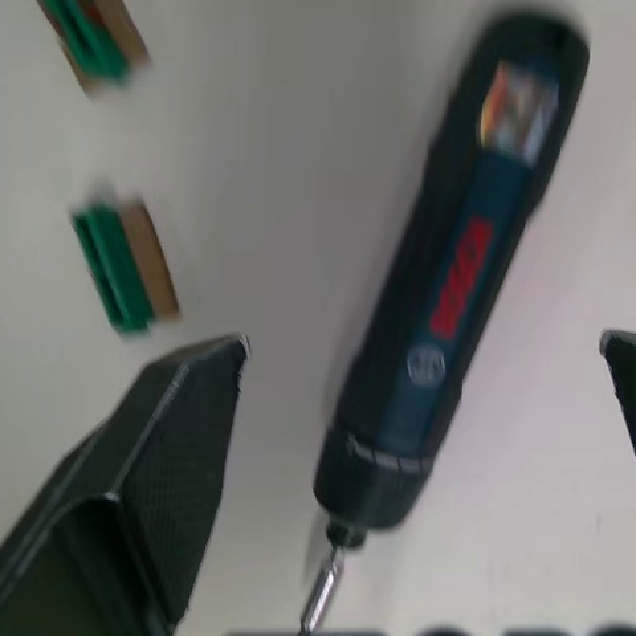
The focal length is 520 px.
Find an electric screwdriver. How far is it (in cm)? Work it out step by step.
Position in the image: (494, 149)
Endpoints: (378, 304), (476, 344)
Size in pixels = √((476 − 378)² + (344 − 304)²) = 106 px
True size ≈ 3.4 cm
Depth = focal length × true size ÷ size in pixels = 520 × 3.4 ÷ 106 = 16.7 cm
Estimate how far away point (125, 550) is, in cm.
6.0
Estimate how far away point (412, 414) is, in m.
0.17
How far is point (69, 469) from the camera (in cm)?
6.2
